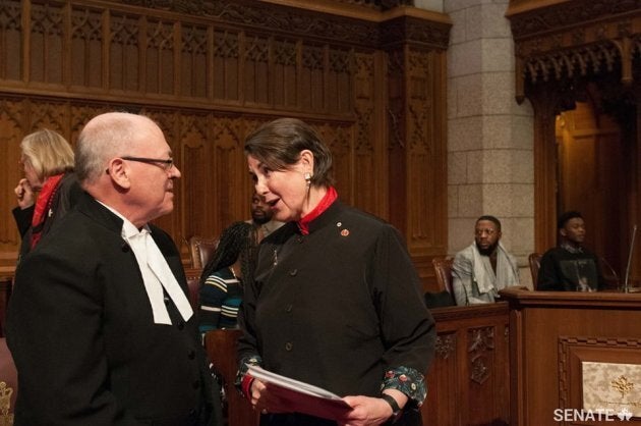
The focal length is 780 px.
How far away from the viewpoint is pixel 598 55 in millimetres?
7422

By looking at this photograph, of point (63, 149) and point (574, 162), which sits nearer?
point (63, 149)

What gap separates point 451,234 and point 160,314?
6859mm

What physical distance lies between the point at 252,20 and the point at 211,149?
1.35 metres

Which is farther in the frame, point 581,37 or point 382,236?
point 581,37

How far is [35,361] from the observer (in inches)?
61.9

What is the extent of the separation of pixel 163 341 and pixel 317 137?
731 mm

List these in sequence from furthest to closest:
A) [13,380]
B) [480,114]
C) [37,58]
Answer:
1. [480,114]
2. [37,58]
3. [13,380]

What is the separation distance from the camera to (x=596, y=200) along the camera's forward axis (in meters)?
9.51

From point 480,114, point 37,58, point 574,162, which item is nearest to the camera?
point 37,58

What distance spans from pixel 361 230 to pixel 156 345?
64 centimetres

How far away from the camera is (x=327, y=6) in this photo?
8.07m

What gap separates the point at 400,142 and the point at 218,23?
229 cm

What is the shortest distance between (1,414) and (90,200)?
3.49 ft

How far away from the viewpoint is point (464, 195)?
27.0 ft

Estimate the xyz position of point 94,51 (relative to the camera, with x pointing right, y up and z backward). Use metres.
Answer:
(-1.95, 1.39, -6.69)

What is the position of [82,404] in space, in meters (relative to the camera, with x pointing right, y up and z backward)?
(-0.47, -0.38, -1.55)

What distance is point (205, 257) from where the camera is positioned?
5656 millimetres

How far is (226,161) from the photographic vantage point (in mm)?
7414

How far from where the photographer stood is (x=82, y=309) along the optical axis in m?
1.61

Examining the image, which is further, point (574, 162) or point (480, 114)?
point (574, 162)

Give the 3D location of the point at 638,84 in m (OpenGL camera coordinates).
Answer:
(3.33, 1.35, -8.13)

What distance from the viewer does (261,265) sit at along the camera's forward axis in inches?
87.0
